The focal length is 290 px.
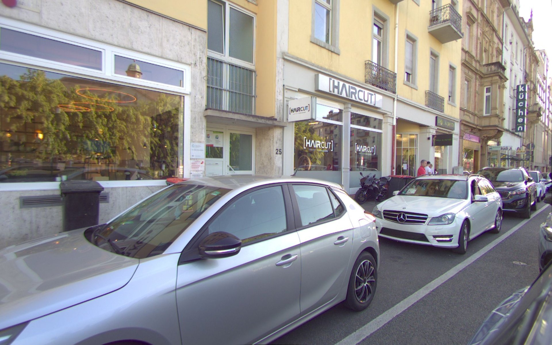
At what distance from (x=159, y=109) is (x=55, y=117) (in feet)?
27.1

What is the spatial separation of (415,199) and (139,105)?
8659 mm

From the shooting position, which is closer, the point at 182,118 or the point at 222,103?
the point at 182,118

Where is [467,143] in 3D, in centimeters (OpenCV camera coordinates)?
(1325, -169, 1940)

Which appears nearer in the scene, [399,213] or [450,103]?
[399,213]

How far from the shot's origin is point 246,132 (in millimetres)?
8536

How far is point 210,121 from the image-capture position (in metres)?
7.73

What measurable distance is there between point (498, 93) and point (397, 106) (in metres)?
14.1

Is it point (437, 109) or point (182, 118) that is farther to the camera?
point (437, 109)

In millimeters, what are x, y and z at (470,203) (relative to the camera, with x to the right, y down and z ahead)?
(3942, 655, 5676)

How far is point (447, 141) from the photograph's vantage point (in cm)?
1524

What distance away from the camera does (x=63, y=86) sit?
323 inches

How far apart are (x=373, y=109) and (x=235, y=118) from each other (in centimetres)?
702

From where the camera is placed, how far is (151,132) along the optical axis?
8.57 metres

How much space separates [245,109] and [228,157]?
2.16m

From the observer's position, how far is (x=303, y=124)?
16.4 meters

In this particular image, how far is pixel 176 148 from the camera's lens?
23.3 feet

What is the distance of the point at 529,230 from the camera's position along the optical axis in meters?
7.18

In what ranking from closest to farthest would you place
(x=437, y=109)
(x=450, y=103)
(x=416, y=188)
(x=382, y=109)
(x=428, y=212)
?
(x=428, y=212), (x=416, y=188), (x=382, y=109), (x=437, y=109), (x=450, y=103)

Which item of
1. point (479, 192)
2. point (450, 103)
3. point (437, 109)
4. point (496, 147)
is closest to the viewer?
point (479, 192)

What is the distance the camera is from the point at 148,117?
28.9 ft

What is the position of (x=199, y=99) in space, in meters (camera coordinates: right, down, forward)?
(-1.67, -1.54, 6.56)

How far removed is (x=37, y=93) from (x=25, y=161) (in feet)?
10.1
